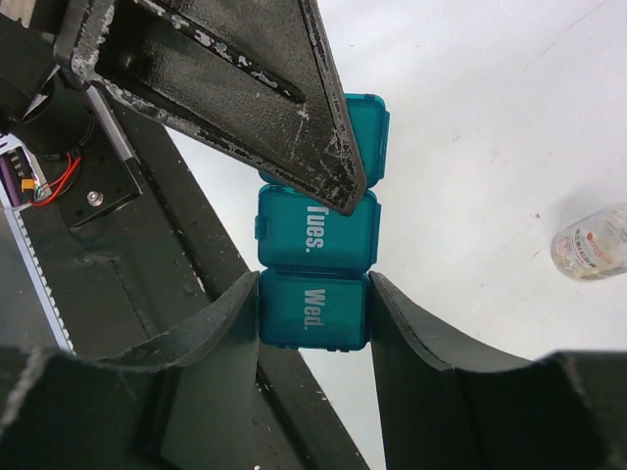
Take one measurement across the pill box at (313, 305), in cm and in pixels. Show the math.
Physical span ≈ 2.6 cm
Opposite edges: (311, 346), (316, 274)
Span in the image = √((316 - 311)² + (346 - 274)²) = 72 px
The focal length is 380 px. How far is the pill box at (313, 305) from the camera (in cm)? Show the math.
Distance from the camera = focal length · physical span / span in the image = 380 · 2.6 / 72 = 13.7 cm
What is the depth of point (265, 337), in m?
0.135
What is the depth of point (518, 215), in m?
0.352
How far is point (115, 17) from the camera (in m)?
0.096
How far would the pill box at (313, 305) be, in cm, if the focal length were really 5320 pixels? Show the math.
Distance from the camera = focal length · physical span / span in the image = 5320 · 2.6 / 72 = 192.1 cm
